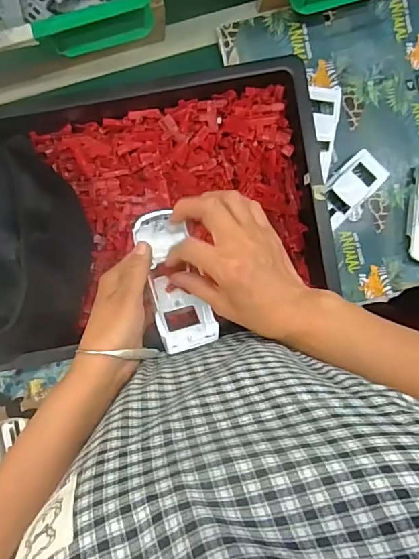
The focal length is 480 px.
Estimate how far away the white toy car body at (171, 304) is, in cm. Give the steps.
Edge pixels: (150, 212), (196, 348)
True size ≈ 13.6 cm
Size in pixels = √((196 − 150)² + (348 − 212)²) = 144 px
Distance from the camera = focal length × true size ÷ size in pixels = 480 × 13.6 ÷ 144 = 45.3 cm
